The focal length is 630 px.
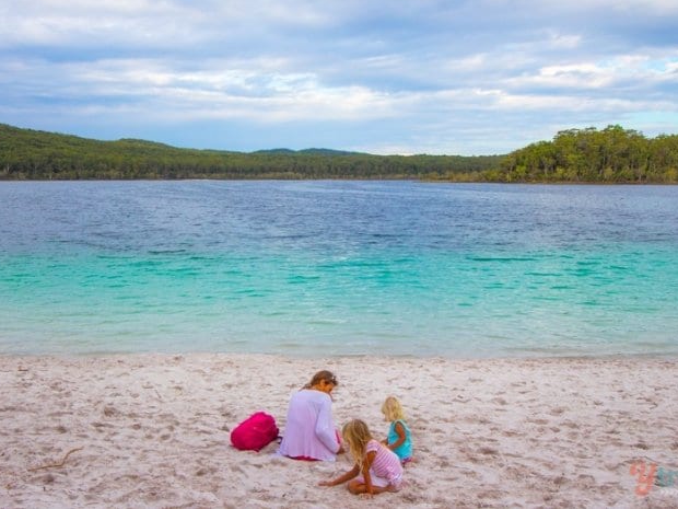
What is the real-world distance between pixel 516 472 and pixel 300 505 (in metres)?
2.34

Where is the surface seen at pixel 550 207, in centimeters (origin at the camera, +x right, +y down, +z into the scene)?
(2350, -522, 6923)

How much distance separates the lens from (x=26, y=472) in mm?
6413

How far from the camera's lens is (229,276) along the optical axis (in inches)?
900

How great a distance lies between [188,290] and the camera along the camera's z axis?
19.8 metres

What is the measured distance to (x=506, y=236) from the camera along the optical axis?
126ft

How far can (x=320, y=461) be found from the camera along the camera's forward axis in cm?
696

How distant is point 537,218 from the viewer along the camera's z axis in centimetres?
5381

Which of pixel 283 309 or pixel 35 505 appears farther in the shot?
pixel 283 309

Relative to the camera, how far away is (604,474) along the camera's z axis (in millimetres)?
6489

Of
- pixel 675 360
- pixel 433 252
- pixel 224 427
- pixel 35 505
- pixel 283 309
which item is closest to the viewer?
pixel 35 505

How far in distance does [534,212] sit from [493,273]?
39077mm

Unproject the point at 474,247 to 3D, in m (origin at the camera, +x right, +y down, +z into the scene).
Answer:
(7.04, -0.34, 32.60)

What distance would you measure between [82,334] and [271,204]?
61.0m

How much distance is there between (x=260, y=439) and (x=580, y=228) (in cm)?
4154

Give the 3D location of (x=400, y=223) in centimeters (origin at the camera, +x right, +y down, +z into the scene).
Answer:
(473, -234, 4794)

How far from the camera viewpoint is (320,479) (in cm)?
651

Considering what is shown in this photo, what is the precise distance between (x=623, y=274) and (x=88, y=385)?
20437 mm

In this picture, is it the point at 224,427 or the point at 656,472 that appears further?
the point at 224,427

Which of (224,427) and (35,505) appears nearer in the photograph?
(35,505)

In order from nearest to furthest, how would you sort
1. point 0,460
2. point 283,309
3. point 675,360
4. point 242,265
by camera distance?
1. point 0,460
2. point 675,360
3. point 283,309
4. point 242,265

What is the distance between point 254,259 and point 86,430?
19848 mm

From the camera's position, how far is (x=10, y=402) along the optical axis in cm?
888
